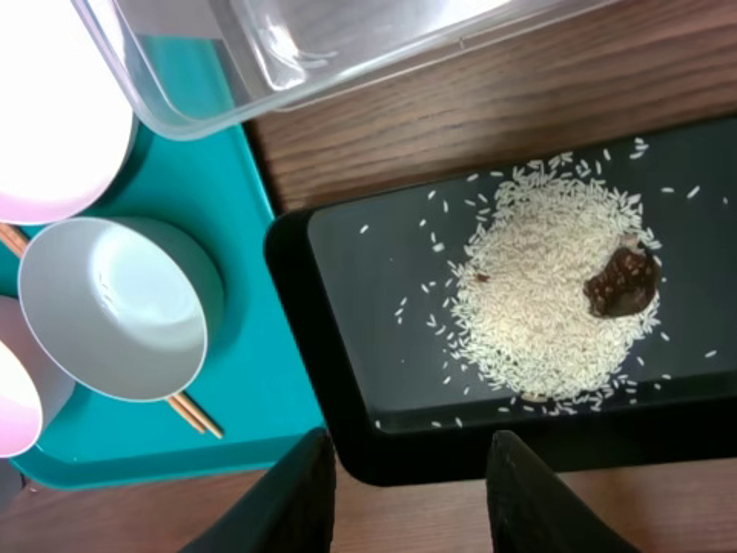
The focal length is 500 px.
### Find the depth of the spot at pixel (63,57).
29.1 cm.

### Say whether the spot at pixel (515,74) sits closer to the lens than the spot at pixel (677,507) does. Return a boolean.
True

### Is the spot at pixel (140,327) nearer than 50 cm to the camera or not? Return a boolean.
True

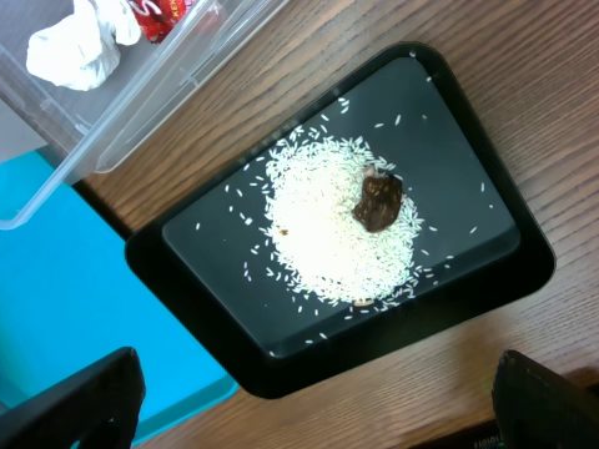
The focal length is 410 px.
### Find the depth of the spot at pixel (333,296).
34.5 cm.

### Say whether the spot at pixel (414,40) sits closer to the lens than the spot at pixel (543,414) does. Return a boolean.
False

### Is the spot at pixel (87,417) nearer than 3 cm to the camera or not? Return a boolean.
False

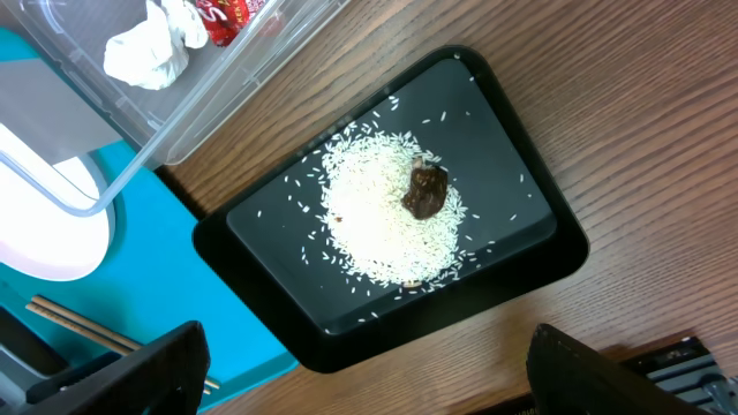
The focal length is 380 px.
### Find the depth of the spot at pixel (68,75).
29.7 cm.

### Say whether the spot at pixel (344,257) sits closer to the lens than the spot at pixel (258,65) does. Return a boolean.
False

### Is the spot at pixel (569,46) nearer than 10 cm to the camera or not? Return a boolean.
False

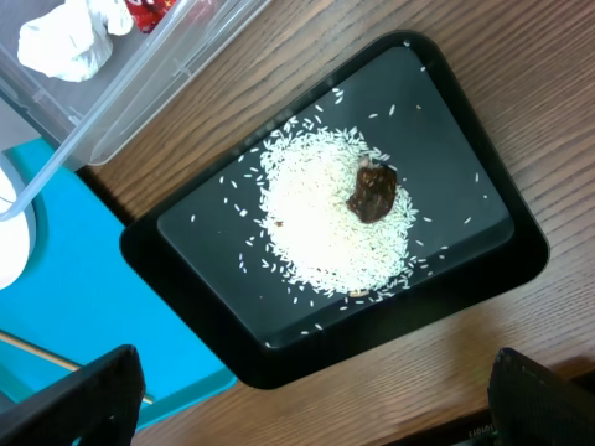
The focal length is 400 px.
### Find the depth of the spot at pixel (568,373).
33.9 cm.

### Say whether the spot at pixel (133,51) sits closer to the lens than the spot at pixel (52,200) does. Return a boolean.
True

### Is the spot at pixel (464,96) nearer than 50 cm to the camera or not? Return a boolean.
True

